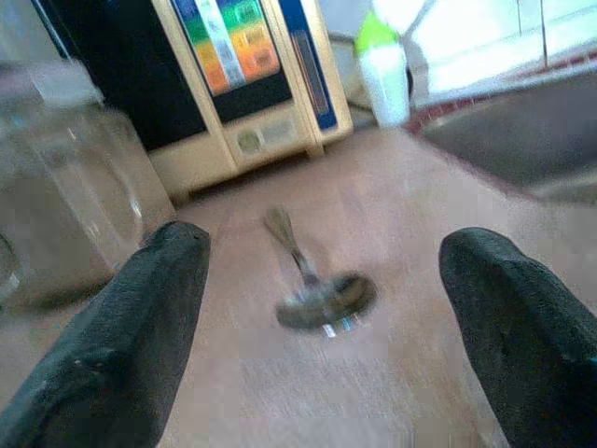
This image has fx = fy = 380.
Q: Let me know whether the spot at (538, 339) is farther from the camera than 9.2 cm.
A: Nope.
